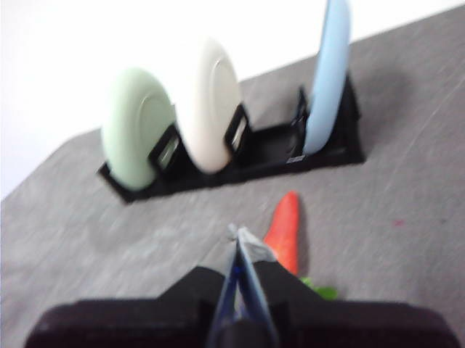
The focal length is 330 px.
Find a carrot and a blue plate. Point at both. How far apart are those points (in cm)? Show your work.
Carrot: pixel (285, 232), depth ≈ 34.5 cm
Blue plate: pixel (328, 72), depth ≈ 32.3 cm
Offset in the image plane ≈ 16.6 cm
Depth offset = 34.5 - 32.3 = 2.2 cm
Straight-line distance = √(offset in the image plane² + depth offset²) = √(16.6² + 2.2²) = 16.7 cm
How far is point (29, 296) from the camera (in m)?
0.491
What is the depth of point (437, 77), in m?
0.475
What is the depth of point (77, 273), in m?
0.485
